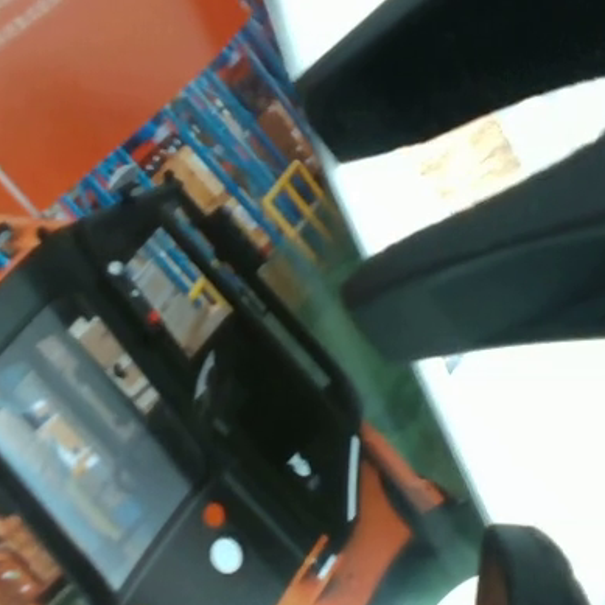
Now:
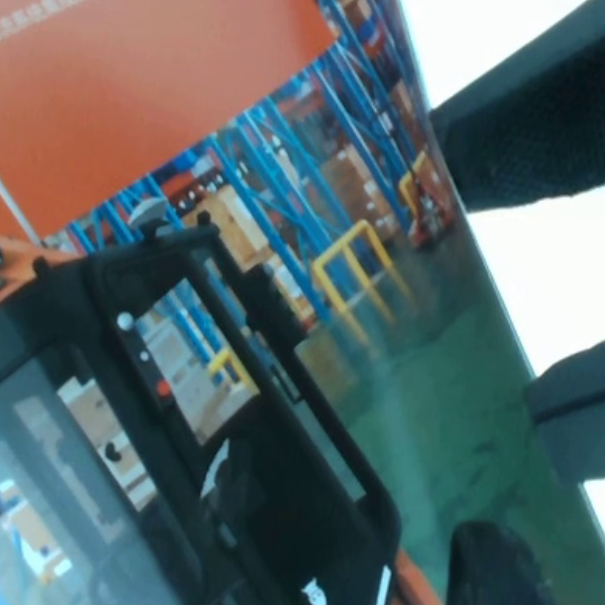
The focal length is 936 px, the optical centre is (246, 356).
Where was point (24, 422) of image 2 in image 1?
[46, 356]
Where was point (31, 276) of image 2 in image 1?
[36, 242]
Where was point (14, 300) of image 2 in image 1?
[25, 264]
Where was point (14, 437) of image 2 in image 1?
[41, 368]
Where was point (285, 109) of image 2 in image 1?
[222, 76]
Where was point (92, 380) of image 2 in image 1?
[96, 316]
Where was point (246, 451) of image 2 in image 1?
[228, 359]
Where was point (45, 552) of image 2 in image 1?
[76, 451]
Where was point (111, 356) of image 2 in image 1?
[107, 297]
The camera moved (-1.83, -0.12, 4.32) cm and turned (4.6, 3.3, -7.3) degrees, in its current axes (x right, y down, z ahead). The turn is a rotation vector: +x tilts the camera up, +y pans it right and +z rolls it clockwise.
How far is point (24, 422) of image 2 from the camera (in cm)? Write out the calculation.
In image 1: (46, 356)
Lens distortion: small
Without the rotation = (46, 356) rotated by (-4.6, -3.3, 7.3) degrees = (-15, 402)
Disparity in x = -15 - 24 = -39 px
Pixels from centre = -15 - 246 = -261 px
Depth = (focal length * move right - pixels from centre * move ahead) / disparity = (936 * (-1.83) - (-261) * 4.32) / (-39) = (-1712.88 - (-1127.52)) / (-39) = -585.36 / (-39) = 15.0 cm
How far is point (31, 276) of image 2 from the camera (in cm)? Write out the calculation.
In image 1: (36, 242)
Lens distortion: small
Without the rotation = (36, 242) rotated by (-4.6, -3.3, 7.3) degrees = (-8, 287)
Disparity in x = -8 - 31 = -39 px
Pixels from centre = -8 - 246 = -254 px
Depth = (focal length * move right - pixels from centre * move ahead) / disparity = (936 * (-1.83) - (-254) * 4.32) / (-39) = (-1712.88 - (-1097.28)) / (-39) = -615.6 / (-39) = 15.8 cm
